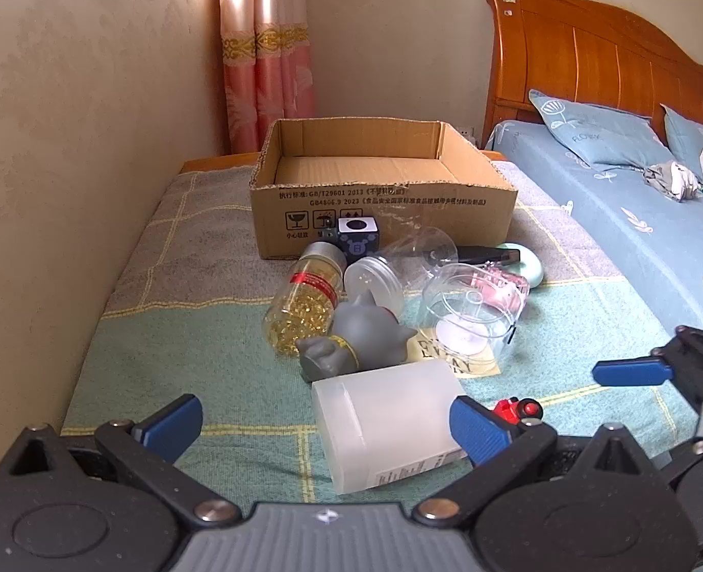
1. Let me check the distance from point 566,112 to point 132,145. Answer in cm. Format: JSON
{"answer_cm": 139}
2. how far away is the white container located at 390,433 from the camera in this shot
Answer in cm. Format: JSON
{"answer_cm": 19}
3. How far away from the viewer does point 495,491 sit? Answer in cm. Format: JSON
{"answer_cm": 6}
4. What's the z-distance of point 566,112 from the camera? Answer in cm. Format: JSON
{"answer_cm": 114}
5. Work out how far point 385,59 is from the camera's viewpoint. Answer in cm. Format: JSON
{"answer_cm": 129}
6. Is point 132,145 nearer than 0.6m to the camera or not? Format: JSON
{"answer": true}
